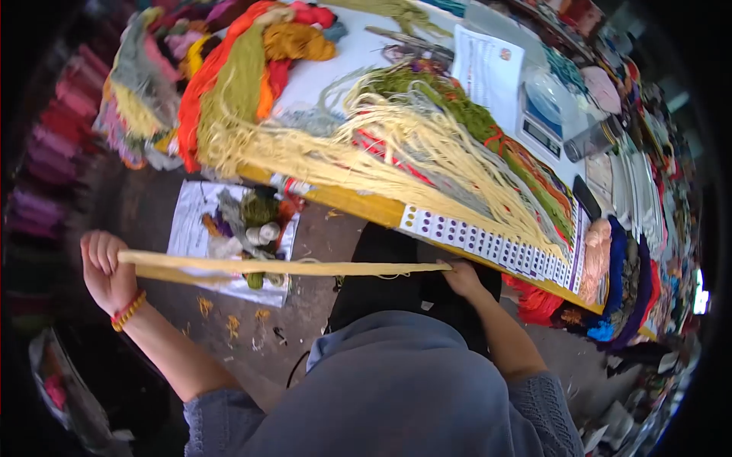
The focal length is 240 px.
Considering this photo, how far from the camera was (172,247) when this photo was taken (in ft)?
3.111

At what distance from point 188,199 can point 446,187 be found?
1.231 metres

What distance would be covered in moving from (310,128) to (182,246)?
101.0 cm

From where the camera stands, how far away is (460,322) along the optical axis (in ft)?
1.527

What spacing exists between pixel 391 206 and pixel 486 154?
21.6 centimetres

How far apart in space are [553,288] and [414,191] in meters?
0.404

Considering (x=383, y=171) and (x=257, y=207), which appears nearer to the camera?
(x=383, y=171)

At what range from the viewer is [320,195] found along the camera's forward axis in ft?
1.286

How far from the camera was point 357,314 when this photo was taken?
50.1cm

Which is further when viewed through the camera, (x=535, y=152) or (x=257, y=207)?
(x=257, y=207)

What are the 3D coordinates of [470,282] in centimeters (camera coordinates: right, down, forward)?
(21.6, 8.7, 40.9)

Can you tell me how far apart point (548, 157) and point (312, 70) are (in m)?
0.604

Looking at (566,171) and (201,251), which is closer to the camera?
(566,171)

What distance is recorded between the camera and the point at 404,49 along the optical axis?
448mm

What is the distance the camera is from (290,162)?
386mm

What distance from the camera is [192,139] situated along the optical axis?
344 millimetres

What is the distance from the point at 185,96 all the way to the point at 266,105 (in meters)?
0.185

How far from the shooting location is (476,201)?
0.393 meters

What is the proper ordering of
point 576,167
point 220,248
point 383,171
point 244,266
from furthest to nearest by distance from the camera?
point 220,248
point 576,167
point 383,171
point 244,266

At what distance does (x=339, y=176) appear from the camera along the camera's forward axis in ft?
1.268

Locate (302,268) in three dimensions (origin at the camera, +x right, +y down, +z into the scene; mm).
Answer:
(-70, 40, 293)

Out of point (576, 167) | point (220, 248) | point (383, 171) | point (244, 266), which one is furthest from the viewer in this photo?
point (220, 248)

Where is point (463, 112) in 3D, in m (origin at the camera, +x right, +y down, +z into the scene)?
(0.204, -0.241, 0.375)
